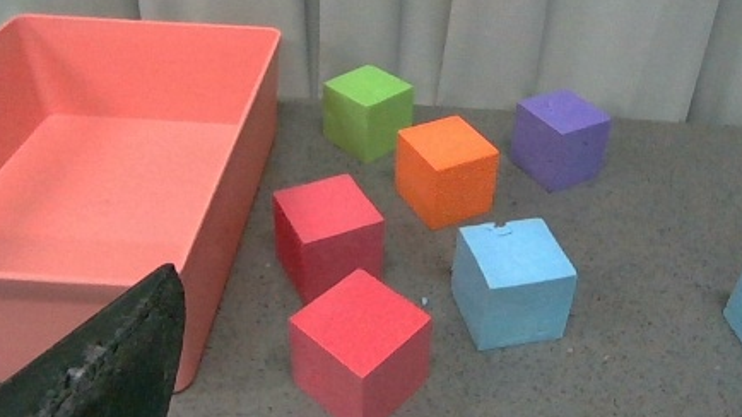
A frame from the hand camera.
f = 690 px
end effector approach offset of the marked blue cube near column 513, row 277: 10 inches.
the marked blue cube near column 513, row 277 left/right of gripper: Right.
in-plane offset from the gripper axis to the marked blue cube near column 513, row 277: Right 2 inches and down 8 inches.
